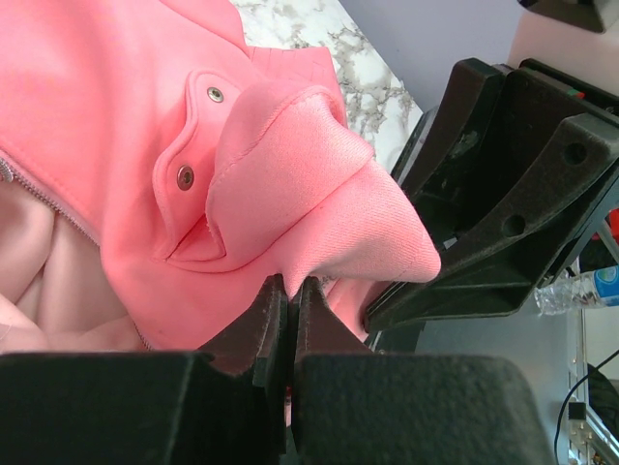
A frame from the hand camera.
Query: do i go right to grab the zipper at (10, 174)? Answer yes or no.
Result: No
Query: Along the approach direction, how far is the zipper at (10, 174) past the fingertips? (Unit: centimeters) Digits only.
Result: 7.5
